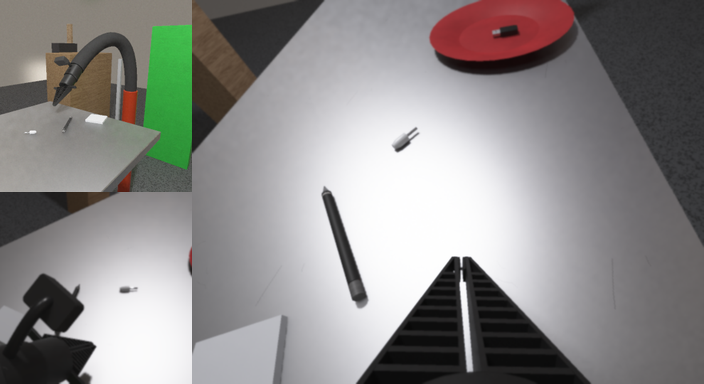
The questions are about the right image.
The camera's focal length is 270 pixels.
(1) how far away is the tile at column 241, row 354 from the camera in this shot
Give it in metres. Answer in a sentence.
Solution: Measured from the camera, the tile at column 241, row 354 is 0.200 metres away.
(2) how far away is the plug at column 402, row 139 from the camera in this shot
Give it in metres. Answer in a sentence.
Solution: Measured from the camera, the plug at column 402, row 139 is 0.314 metres away.
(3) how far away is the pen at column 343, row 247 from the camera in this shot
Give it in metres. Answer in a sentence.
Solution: Measured from the camera, the pen at column 343, row 247 is 0.237 metres away.
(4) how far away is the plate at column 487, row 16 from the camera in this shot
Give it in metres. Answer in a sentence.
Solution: Measured from the camera, the plate at column 487, row 16 is 0.483 metres away.
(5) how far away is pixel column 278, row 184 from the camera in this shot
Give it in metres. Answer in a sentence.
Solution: Measured from the camera, pixel column 278, row 184 is 0.321 metres away.
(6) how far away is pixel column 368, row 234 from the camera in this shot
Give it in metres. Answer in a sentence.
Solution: Measured from the camera, pixel column 368, row 234 is 0.254 metres away.
